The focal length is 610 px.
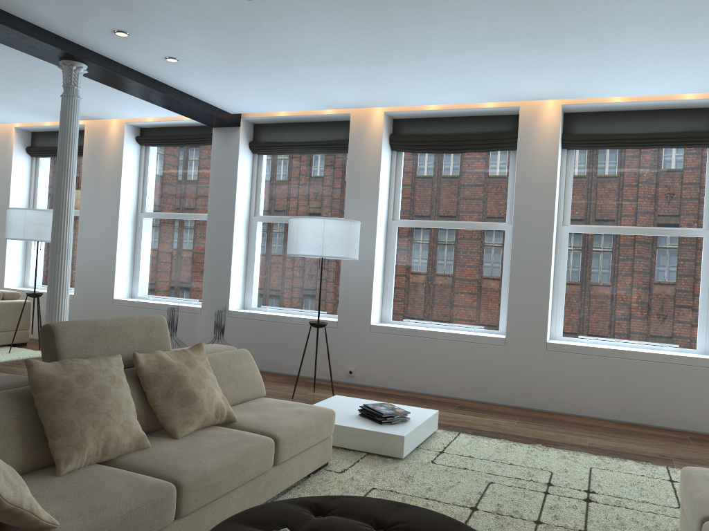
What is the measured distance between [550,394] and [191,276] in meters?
4.66

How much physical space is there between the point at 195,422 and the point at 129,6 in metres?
2.94

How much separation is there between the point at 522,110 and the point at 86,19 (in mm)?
4005

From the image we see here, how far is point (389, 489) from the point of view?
11.6 feet

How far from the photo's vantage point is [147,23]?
4564 millimetres

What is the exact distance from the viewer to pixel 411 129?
6874 mm

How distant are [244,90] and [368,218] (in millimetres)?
1861

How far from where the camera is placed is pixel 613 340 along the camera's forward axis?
6.02m

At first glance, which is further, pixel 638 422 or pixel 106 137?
pixel 106 137

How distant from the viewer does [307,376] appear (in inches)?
274

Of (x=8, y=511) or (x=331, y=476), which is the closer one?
(x=8, y=511)

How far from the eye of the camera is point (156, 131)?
27.0 ft

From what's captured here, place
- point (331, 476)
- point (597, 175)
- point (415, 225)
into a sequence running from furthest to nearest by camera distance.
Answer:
point (415, 225)
point (597, 175)
point (331, 476)

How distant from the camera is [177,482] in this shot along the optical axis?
8.19 ft

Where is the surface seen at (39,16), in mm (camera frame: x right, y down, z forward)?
(-2331, -1849, 4547)

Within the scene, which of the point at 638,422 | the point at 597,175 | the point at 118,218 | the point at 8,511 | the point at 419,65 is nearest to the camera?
the point at 8,511

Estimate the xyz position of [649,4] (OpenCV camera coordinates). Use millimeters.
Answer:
(1794, -1591, 3738)

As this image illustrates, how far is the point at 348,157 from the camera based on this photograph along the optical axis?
684 centimetres

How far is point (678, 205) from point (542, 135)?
146 cm

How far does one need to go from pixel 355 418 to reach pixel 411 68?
292 centimetres

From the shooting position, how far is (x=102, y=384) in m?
2.69

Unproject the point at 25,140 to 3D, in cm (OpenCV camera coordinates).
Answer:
(-484, -185, 903)

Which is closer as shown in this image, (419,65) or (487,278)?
(419,65)
